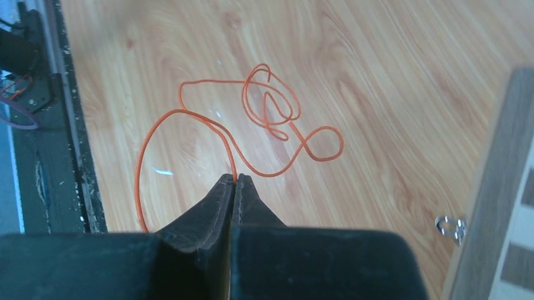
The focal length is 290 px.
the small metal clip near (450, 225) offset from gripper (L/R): Right: 19.2 centimeters.
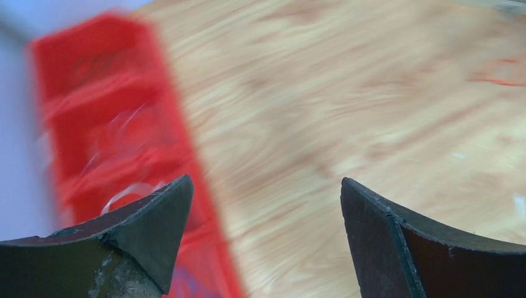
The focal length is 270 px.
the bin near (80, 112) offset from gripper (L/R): Left: 27.6 centimeters.
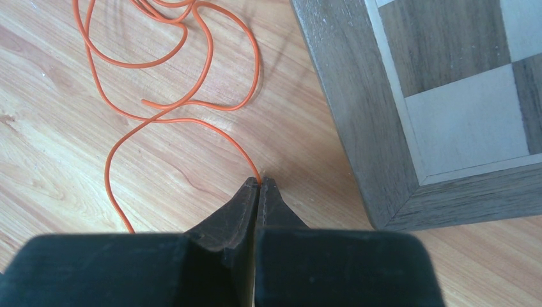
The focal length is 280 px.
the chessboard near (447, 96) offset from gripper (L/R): Right: 6.5 centimeters.
